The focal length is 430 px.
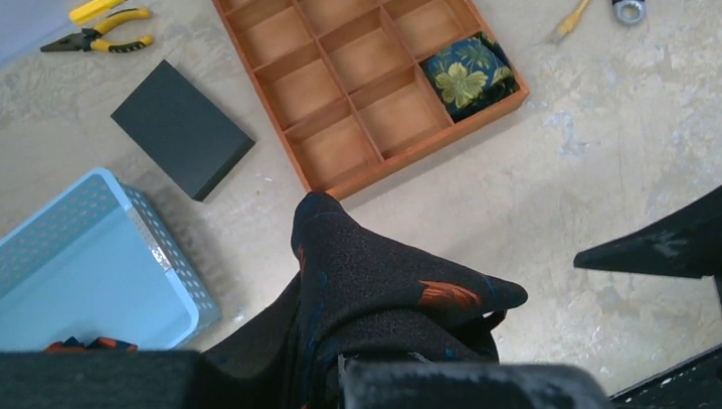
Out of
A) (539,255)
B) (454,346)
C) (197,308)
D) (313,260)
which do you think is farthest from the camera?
(539,255)

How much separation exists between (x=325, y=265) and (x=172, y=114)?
19.15 inches

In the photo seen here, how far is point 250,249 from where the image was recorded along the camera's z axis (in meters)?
0.51

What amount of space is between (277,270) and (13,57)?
48.4cm

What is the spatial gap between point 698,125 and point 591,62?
0.13 metres

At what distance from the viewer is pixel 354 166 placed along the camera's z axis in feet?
1.67

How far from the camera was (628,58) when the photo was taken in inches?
19.83

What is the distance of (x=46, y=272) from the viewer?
1.719 ft

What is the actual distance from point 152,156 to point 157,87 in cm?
8.9

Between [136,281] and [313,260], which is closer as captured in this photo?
[313,260]

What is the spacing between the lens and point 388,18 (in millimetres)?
487

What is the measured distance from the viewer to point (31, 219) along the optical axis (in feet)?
1.48

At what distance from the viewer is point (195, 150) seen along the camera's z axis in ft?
1.67

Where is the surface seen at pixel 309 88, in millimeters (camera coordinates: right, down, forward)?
(-64, -143, 529)

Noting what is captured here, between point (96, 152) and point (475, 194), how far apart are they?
480mm

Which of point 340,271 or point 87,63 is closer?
point 340,271

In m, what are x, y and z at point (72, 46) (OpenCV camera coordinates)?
(-0.389, -0.212, 0.562)

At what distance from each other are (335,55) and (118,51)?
0.961ft

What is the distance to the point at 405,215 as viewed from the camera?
0.50 metres

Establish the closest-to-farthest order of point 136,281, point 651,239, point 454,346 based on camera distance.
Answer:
point 454,346, point 651,239, point 136,281

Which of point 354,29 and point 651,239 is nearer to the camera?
point 651,239

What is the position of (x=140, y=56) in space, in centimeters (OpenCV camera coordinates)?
(-29.5, -19.6, 56.1)

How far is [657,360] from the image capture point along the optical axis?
45.6 cm
